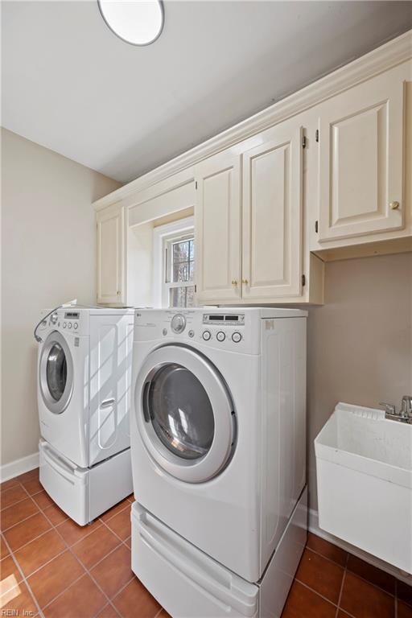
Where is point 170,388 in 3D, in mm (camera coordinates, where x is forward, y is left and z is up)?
(1203, 161, -365)

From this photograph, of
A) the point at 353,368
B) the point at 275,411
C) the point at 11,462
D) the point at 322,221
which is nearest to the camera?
the point at 275,411

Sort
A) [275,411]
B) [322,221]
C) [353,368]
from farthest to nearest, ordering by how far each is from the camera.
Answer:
[353,368]
[322,221]
[275,411]

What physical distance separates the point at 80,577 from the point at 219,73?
2764 millimetres

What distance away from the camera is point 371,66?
1.11 m

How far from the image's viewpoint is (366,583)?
50.1 inches

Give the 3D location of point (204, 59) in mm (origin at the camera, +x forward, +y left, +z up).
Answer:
(1433, 7, 1365)

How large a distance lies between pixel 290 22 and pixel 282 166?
2.05 ft

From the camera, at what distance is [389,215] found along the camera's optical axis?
1084mm

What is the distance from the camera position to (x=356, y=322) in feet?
4.87

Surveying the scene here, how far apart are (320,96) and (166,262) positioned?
1.72 m

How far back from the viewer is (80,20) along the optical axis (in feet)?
4.14

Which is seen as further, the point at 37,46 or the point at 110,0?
the point at 37,46

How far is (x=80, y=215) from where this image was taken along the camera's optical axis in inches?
99.4

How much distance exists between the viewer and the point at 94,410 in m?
1.63

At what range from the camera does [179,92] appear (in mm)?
1648

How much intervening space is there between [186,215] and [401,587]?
8.76 feet

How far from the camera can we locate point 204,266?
1.73 meters

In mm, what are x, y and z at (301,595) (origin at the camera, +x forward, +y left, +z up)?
(1215, -443, -1329)

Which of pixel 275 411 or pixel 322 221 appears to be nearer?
pixel 275 411

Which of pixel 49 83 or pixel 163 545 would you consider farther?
pixel 49 83

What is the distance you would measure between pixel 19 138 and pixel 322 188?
2.37m

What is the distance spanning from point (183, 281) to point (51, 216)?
1.29 meters
